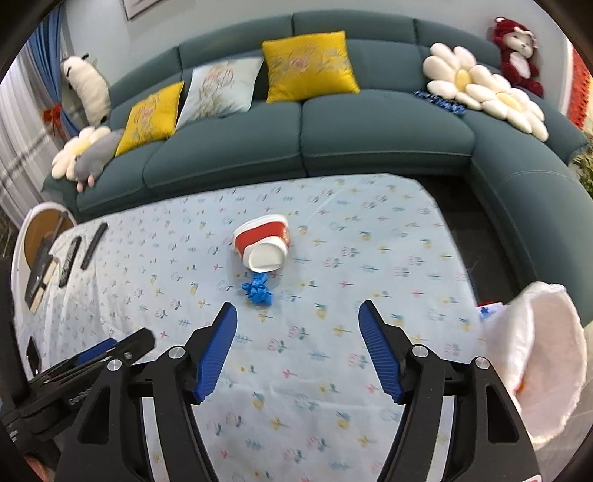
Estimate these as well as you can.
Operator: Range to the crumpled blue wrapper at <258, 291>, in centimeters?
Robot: The camera is 28.8 centimeters from the crumpled blue wrapper at <258, 291>.
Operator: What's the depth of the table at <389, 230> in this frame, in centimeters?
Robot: Roughly 33.7 centimeters from the viewpoint.
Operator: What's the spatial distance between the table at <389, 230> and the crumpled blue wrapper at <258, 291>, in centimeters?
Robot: ~21.6 centimeters
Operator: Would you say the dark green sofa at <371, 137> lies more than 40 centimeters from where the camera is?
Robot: Yes.
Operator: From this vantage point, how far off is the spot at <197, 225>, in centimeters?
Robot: Roughly 41.3 centimeters.
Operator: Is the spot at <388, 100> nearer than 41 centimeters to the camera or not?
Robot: No.
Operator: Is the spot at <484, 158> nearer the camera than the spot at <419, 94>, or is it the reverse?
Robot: It looks like the spot at <484, 158> is nearer.
